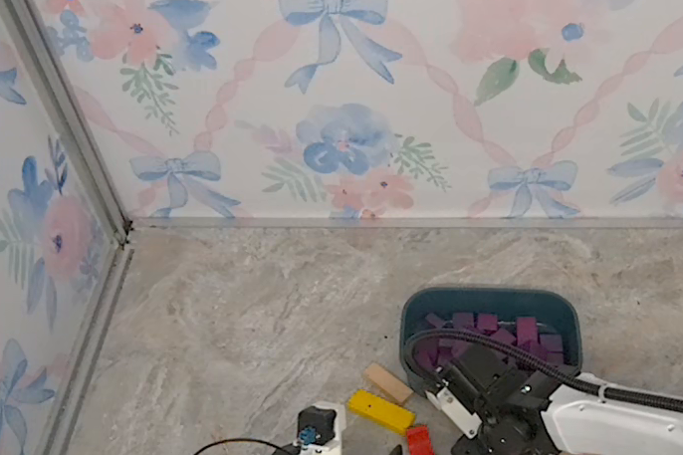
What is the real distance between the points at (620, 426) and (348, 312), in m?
0.59
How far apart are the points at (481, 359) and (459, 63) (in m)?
0.48
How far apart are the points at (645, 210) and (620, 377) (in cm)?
34.1
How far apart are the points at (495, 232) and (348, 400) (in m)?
0.39
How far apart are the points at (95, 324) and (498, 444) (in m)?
0.71
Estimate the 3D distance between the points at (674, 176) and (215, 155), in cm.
73.5
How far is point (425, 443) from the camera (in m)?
0.97
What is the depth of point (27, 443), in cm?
100.7
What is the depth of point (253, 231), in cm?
122.1
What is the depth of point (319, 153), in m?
1.17
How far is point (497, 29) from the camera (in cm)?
99.9
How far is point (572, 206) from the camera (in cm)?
124.6
